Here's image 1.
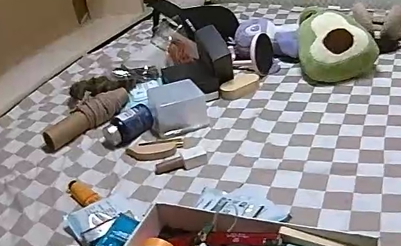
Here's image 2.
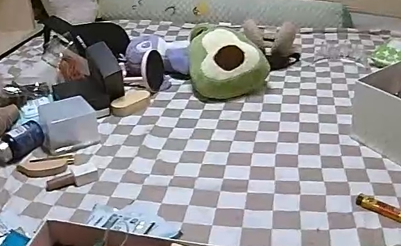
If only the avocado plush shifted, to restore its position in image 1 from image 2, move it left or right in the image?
Right
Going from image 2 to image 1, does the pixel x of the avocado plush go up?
Yes
